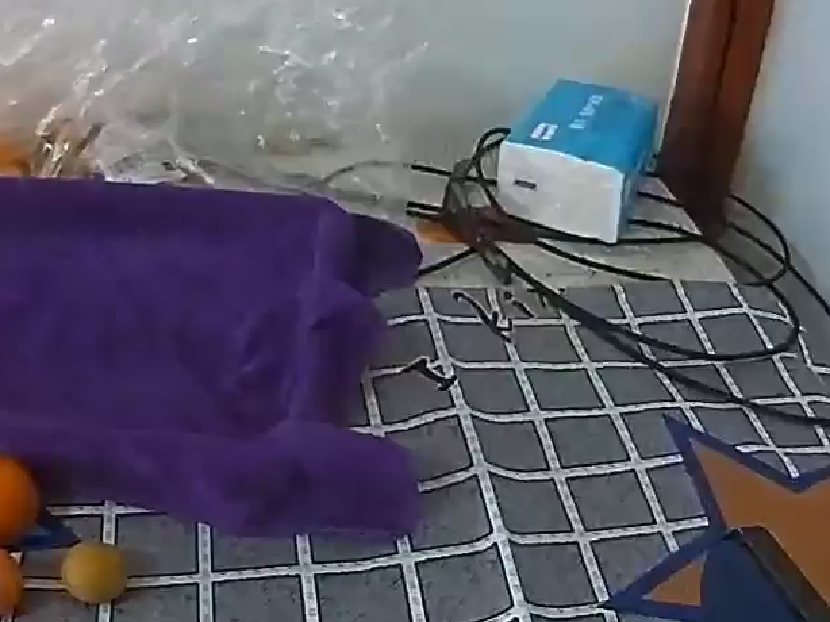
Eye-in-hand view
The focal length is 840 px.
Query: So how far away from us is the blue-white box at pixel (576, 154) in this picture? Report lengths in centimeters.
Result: Around 52.9 cm
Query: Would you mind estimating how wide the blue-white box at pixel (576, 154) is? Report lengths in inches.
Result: Around 3.8 in
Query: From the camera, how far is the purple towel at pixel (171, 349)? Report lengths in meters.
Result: Around 0.437 m
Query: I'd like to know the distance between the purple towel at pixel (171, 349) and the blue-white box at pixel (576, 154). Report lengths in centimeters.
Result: Around 28.7 cm
